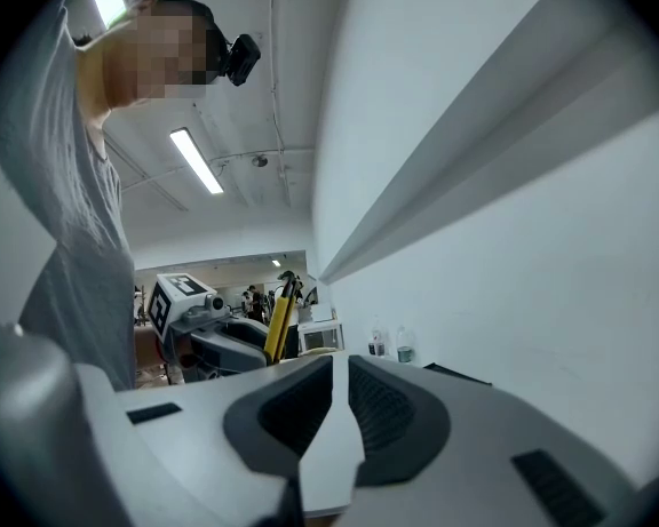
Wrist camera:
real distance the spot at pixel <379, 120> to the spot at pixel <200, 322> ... 0.7 metres
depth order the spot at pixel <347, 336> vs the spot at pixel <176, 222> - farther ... the spot at pixel <176, 222>
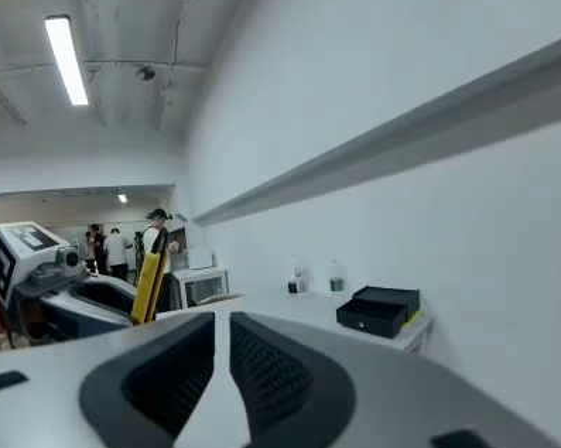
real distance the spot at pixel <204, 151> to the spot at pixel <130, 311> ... 2.2 metres
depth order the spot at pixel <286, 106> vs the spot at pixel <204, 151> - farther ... the spot at pixel <204, 151>
